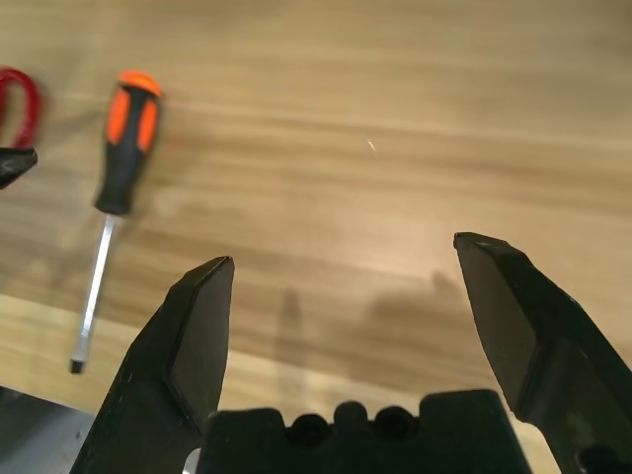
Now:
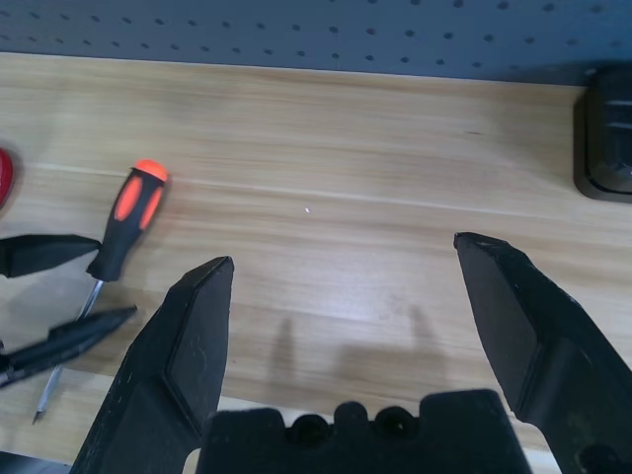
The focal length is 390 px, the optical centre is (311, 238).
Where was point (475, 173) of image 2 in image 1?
[588, 98]
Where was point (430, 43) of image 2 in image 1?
out of view
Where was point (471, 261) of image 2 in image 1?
on the gripper
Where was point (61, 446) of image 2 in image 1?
[95, 401]
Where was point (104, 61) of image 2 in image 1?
out of view
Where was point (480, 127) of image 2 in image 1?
[599, 37]
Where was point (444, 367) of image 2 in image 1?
hidden
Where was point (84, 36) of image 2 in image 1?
out of view
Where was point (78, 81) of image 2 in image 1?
out of view
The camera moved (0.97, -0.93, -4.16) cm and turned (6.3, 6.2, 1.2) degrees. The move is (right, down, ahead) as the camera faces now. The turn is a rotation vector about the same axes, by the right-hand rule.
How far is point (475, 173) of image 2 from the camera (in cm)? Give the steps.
In image 1: (588, 98)
Lens distortion: small
With the camera's turn undone = (588, 98) rotated by (-6.3, -6.2, -1.2) degrees = (519, 147)
Parallax in x = 519 − 475 = 44 px
Pixels from centre = 519 − 311 = 208 px
Depth = (focal length × move right − pixels from centre × move ahead) ÷ parallax = (390 × 0.97 − 208 × (-4.16)) ÷ 44 = (378.3 − (-865.28)) ÷ 44 = 1243.58 ÷ 44 = 28.3 cm
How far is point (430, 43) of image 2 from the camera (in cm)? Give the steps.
In image 1: out of view, so can't triangulate
Depth ≈ 24.9 cm
